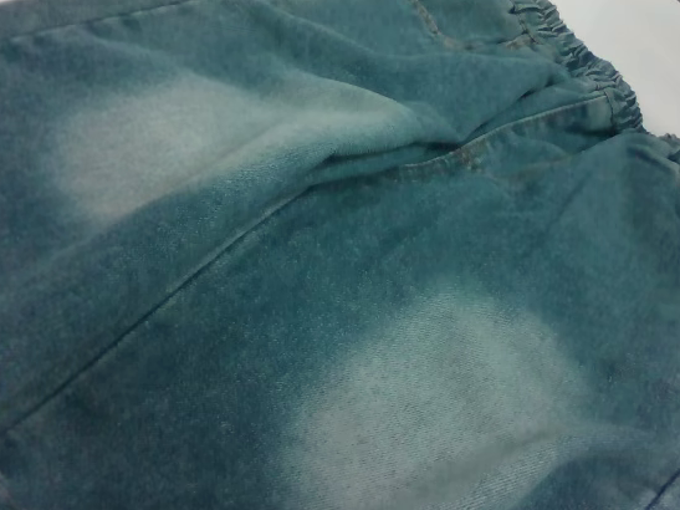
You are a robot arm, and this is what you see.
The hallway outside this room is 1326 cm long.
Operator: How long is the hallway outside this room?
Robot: The hallway outside this room is 1326 cm long.
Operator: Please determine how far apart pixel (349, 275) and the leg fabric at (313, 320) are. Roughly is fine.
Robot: 3 centimetres
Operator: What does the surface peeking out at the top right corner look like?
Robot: A plain whitish surface
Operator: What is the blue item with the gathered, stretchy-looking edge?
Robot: It is a pair of denim pants with an elastic waistband.
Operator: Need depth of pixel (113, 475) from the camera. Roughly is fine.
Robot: 22 centimetres
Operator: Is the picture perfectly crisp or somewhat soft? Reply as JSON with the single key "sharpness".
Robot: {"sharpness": "somewhat soft"}
